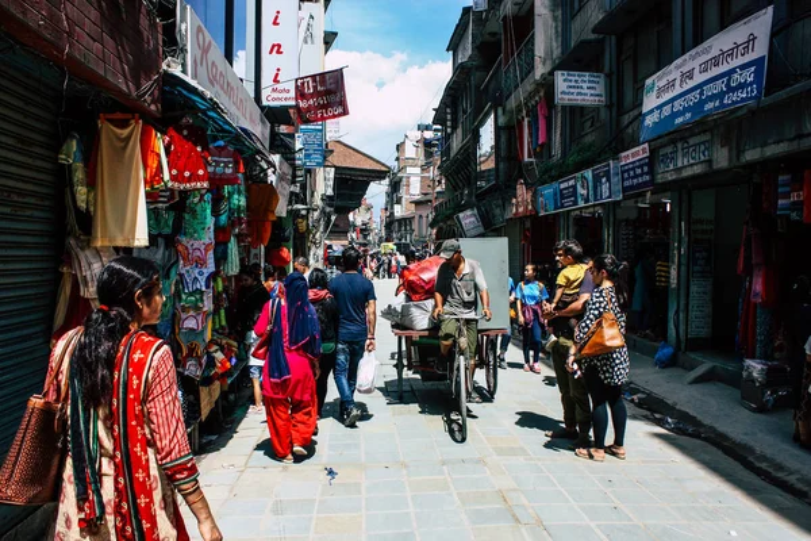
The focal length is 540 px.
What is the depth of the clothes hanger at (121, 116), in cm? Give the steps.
Opposite edges: (99, 116), (138, 116)
Actual span ~ 30.9 cm
Span in the image = 138 - 99 = 39 px
Distance = focal length * actual span / span in the image = 540 * 30.9 / 39 = 427.8 cm
